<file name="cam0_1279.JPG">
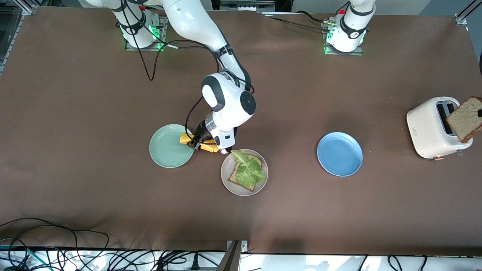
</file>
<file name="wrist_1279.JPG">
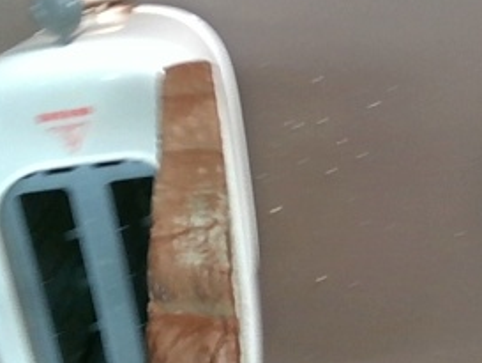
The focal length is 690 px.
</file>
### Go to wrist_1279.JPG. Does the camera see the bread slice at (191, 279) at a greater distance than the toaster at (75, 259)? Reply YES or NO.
NO

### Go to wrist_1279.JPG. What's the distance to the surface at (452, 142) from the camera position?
Approximately 47.5cm

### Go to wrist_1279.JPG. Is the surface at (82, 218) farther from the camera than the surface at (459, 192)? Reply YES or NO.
NO

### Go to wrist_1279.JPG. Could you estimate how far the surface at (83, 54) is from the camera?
Approximately 29.3cm

